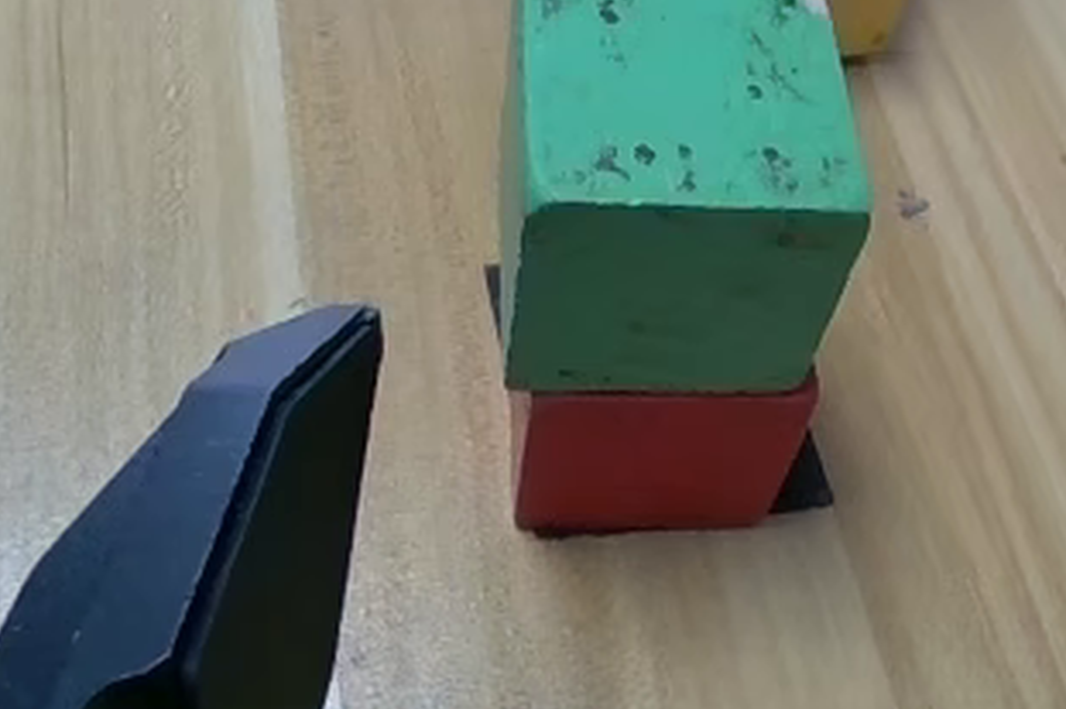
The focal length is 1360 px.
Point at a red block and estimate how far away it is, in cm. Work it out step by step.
Location: (663, 460)
Edges: (519, 469), (799, 449)
Size in the image = sqrt((799 - 519)^2 + (469 - 449)^2) = 281 px
Actual size ≈ 4.1 cm
Distance = focal length * actual size / size in the image = 1360 * 4.1 / 281 = 19.8 cm
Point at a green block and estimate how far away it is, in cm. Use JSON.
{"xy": [687, 176], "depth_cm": 15.2}
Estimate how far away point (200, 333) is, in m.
0.224
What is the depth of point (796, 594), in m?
0.212
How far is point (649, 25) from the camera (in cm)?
16.6
